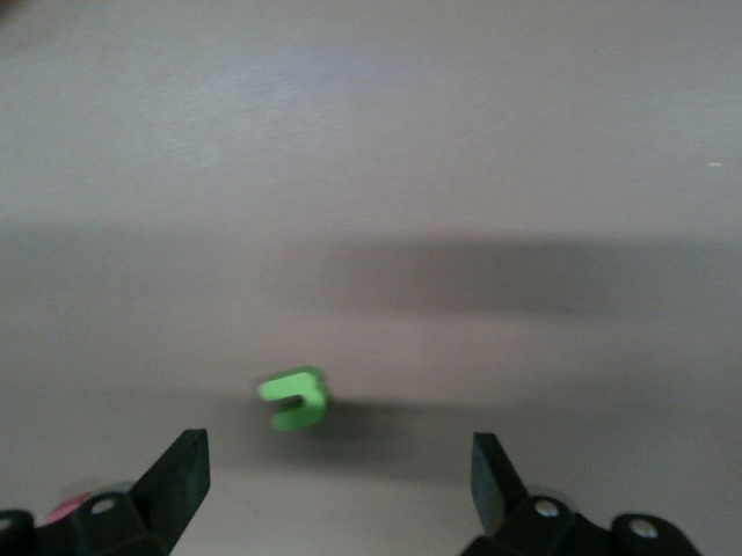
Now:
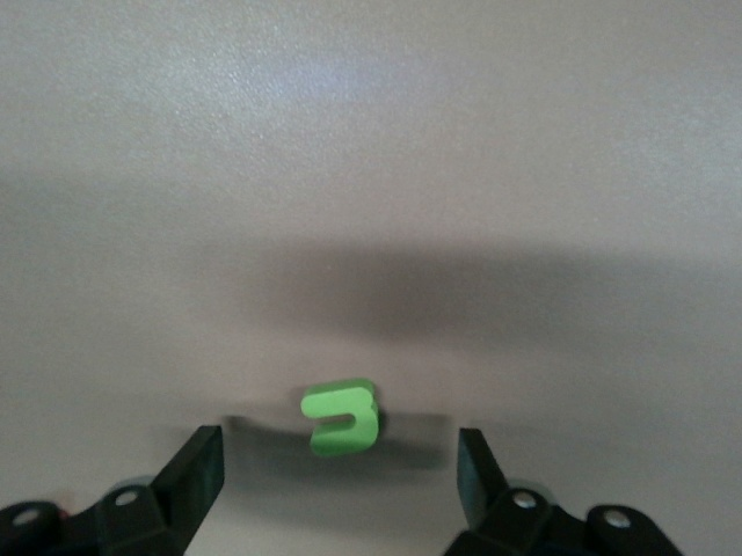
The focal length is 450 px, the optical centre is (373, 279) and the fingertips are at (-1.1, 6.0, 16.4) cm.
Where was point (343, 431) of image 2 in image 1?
[298, 409]
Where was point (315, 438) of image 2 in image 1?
[275, 416]
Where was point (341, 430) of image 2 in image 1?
[296, 409]
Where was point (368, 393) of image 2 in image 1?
[313, 377]
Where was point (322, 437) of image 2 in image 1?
[281, 415]
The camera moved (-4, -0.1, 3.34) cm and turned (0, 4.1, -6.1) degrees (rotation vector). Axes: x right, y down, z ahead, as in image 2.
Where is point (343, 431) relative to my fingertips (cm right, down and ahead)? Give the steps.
Match in image 1: (298, 409)
Lens distortion: small
With the camera's turn undone = (298, 409) rotated by (0, -4.1, 6.1) degrees = (251, 400)
Shift in x = 251 - 343 = -92 px
Pixels from centre = 251 - 373 = -122 px
Depth = (focal length · move right - pixels from centre · move ahead) / shift = (450 · (-4) - (-122) · 3.34) / (-92) = (-1800 - (-407.48)) / (-92) = -1392.52 / (-92) = 15.1 cm
Right of the camera = (x - centre x) · depth / focal length = (343 - 373) · 15.1 / 450 = -1.0 cm
Down from the camera = (y - centre y) · depth / focal length = (431 - 279) · 15.1 / 450 = 5.1 cm
Offset = (right, down, depth) - fingertips = (-1.0, 5.1, 15.1) - (-1.1, 6.0, 16.4) = (0.1, -0.9, -1.3) cm
Between the fingers? yes
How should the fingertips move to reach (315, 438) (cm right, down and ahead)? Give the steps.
Match in image 1: (275, 416)
Lens distortion: small
With the camera's turn undone = (275, 416) rotated by (0, -4.1, 6.1) degrees = (226, 406)
Shift in x = 226 - 315 = -89 px
Pixels from centre = 226 - 373 = -147 px
Depth = (focal length · move right - pixels from centre · move ahead) / shift = (450 · (-4) - (-147) · 3.34) / (-89) = (-1800 - (-490.98)) / (-89) = -1309.02 / (-89) = 14.7 cm
Right of the camera = (x - centre x) · depth / focal length = (315 - 373) · 14.7 / 450 = -1.9 cm
Down from the camera = (y - centre y) · depth / focal length = (438 - 279) · 14.7 / 450 = 5.2 cm
Offset = (right, down, depth) - fingertips = (-1.9, 5.2, 14.7) - (-1.1, 6.0, 16.4) = (-0.8, -0.8, -1.7) cm
Between the fingers? yes
